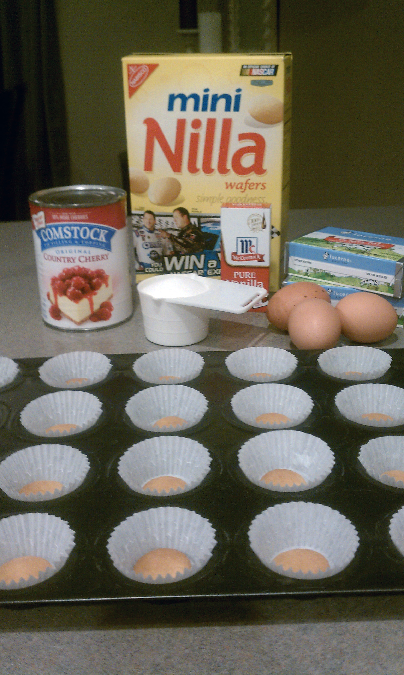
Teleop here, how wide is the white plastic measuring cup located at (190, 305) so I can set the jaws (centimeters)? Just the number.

5.5

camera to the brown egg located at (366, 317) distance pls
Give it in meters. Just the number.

0.705

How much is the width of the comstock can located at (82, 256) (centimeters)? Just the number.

7.4

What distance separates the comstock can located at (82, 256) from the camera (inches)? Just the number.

28.1

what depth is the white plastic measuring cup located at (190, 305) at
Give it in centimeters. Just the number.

70.3

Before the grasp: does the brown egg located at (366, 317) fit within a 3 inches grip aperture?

yes

